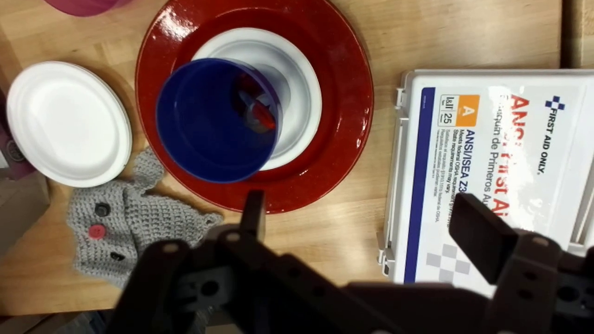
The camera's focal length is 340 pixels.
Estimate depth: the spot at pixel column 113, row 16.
Roughly 37.0cm.
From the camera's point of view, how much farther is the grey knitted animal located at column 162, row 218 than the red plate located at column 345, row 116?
Roughly 6.7cm.
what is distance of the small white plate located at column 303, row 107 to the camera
Roughly 36.6cm.
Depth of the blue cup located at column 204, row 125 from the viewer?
Roughly 30.2cm.
